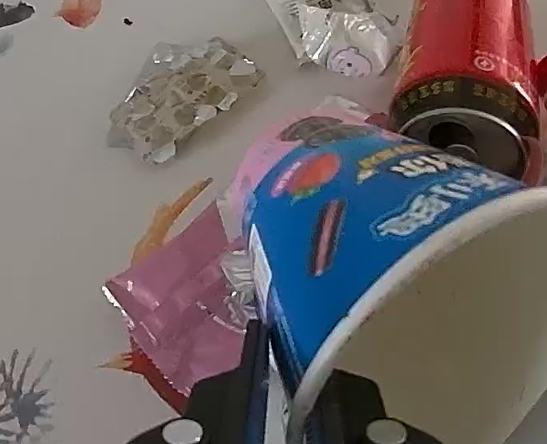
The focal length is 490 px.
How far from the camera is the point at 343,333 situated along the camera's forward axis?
3.38 inches

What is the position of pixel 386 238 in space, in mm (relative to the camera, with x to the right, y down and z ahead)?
(21, 3, 90)

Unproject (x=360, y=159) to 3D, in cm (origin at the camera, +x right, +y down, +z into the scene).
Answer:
(2.1, -1.5, 11.7)

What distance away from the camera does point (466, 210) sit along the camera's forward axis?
0.083 metres

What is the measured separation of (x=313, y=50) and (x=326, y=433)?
23.3 centimetres

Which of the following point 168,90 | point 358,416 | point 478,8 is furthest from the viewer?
point 168,90

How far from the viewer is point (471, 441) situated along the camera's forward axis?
136 millimetres

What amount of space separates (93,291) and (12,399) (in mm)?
72

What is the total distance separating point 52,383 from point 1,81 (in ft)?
0.866

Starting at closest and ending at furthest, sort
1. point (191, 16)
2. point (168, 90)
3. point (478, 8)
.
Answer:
point (478, 8), point (168, 90), point (191, 16)

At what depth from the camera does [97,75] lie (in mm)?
318

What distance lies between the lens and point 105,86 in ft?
1.014

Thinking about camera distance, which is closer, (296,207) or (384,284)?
(384,284)

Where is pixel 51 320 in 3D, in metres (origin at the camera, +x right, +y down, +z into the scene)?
(-0.113, 0.049, 0.228)

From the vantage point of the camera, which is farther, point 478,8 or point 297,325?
point 478,8

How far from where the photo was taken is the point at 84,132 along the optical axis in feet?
0.952

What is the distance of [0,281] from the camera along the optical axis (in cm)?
24.7

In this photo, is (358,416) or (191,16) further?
(191,16)

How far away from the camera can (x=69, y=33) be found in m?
0.358

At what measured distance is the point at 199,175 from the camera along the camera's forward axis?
252 mm

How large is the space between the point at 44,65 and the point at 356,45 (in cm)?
24.2

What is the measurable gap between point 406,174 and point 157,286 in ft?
0.436

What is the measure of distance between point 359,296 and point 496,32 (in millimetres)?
151
